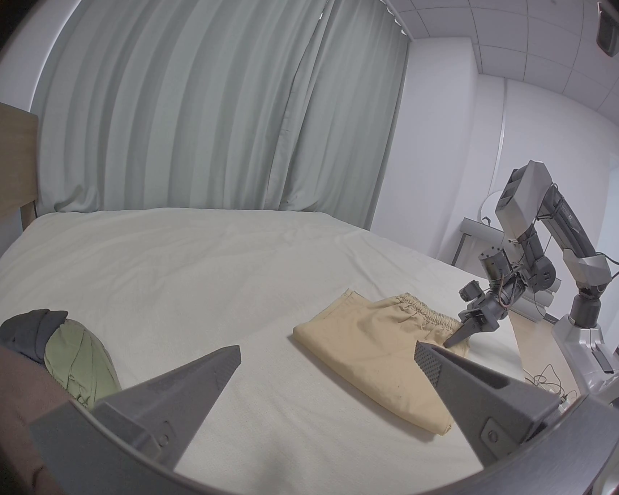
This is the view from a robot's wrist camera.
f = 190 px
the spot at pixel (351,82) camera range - 125.1 centimetres
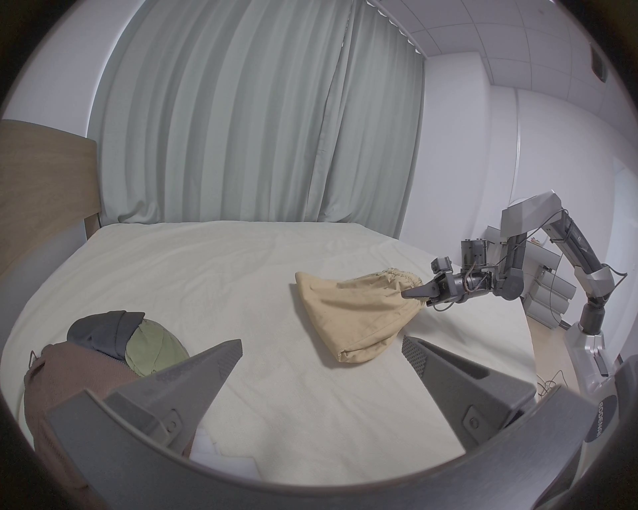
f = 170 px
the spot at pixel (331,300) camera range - 34.1 centimetres
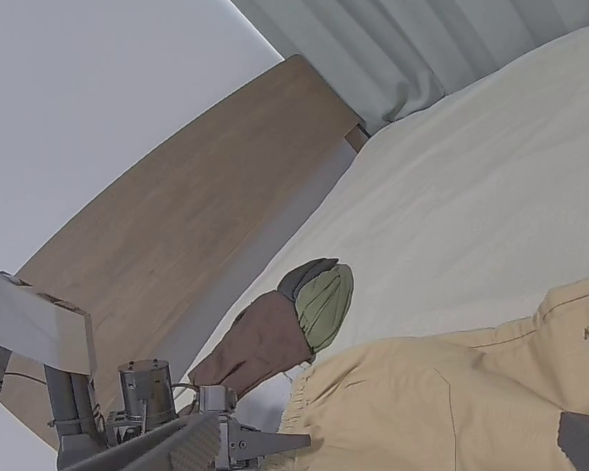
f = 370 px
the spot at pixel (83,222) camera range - 97.1 centimetres
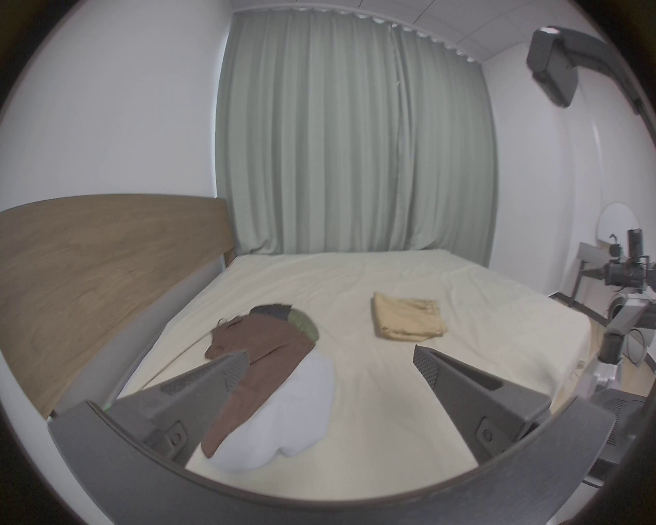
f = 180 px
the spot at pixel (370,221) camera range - 150.9 centimetres
